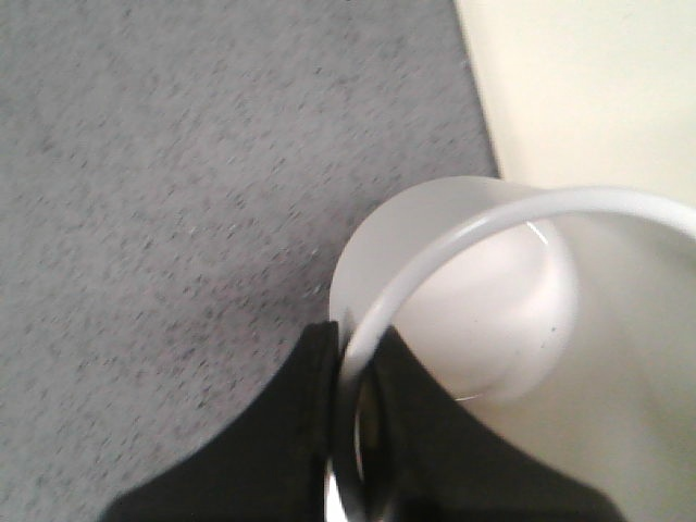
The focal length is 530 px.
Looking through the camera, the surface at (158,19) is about 36 cm away.
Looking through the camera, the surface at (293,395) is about 9 cm away.
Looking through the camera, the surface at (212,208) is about 33 cm away.
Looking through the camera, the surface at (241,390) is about 31 cm away.
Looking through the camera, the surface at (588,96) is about 32 cm away.
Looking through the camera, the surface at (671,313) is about 15 cm away.
